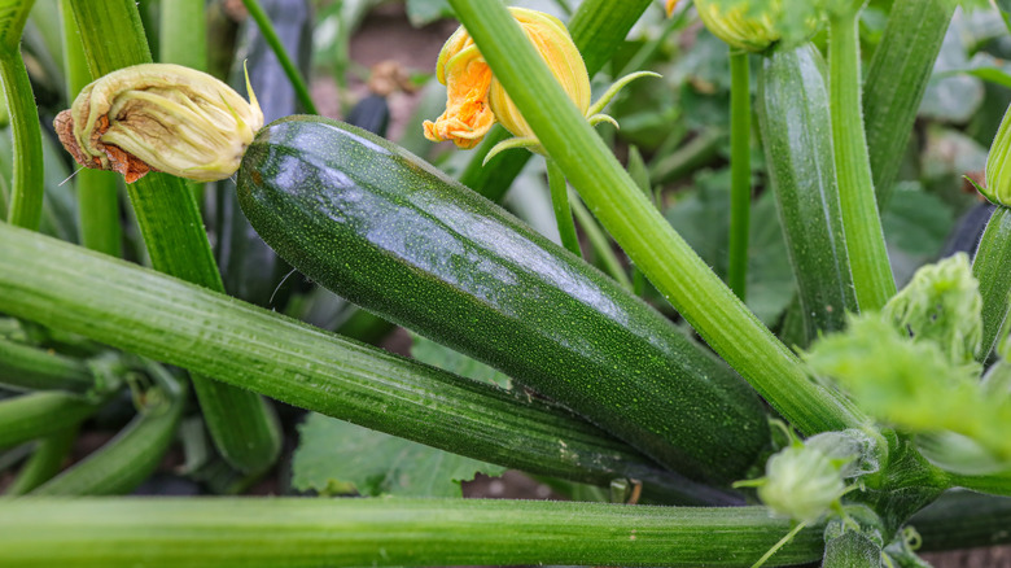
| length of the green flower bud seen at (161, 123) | 7.0 centimetres |
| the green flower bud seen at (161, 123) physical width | 3.6 centimetres |
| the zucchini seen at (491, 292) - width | 5.0 centimetres |
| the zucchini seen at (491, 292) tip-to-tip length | 21.0 centimetres |
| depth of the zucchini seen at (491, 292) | 46.8 centimetres |
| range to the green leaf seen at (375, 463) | 58.3 centimetres |
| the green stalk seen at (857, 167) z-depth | 48.7 centimetres |
